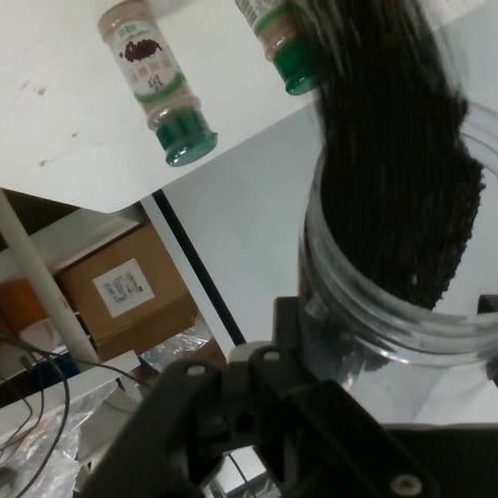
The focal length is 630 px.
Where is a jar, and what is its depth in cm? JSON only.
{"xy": [142, 52], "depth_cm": 39.8}
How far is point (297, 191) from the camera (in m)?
1.076
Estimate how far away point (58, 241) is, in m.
1.208
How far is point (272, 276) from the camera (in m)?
1.139
